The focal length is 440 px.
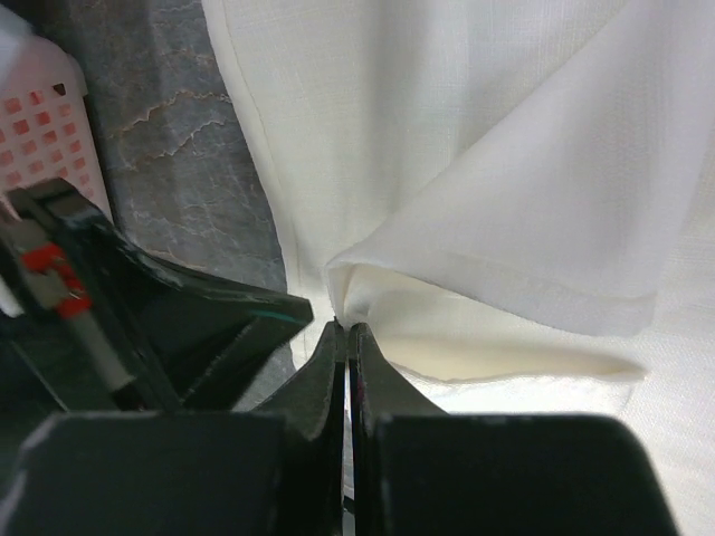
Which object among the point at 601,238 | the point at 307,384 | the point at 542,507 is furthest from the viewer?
the point at 601,238

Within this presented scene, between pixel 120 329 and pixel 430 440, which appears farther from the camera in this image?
pixel 120 329

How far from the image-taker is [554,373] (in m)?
0.184

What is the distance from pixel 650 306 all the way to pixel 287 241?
0.161 m

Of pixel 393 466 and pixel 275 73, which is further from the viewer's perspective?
pixel 275 73

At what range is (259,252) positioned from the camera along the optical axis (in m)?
0.247

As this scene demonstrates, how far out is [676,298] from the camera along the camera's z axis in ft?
0.480

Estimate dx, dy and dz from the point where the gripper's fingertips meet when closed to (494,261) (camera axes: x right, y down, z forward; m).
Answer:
(0.054, -0.024, 0.016)

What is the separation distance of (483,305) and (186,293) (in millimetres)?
115

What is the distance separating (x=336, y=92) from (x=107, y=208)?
198 millimetres

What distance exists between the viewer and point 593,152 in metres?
0.135

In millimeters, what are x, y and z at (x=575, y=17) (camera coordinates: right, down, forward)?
(62, -71, 122)

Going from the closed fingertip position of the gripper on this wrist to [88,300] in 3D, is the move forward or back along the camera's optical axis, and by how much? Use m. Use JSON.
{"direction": "back", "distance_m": 0.034}

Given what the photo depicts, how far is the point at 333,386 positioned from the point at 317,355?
1.9 cm

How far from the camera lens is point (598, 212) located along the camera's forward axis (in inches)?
5.63

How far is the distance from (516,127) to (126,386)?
147 mm

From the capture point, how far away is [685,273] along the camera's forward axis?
5.53 inches

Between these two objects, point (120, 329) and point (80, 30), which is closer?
point (120, 329)

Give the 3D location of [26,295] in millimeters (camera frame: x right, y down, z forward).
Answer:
(-79, 6, 104)

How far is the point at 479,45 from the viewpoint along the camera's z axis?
13.7cm

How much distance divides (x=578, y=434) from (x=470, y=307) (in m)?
0.153

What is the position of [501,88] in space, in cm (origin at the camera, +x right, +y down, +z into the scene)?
(4.7, -5.9, 14.1)

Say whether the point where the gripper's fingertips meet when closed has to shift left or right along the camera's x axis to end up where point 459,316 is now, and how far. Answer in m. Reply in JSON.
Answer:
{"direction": "right", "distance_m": 0.047}

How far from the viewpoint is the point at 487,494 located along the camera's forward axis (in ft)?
0.100

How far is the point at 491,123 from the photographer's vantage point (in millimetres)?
148

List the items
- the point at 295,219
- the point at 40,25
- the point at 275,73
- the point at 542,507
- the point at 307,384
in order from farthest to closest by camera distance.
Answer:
the point at 40,25 → the point at 295,219 → the point at 275,73 → the point at 307,384 → the point at 542,507

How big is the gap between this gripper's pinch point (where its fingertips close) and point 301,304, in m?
0.063
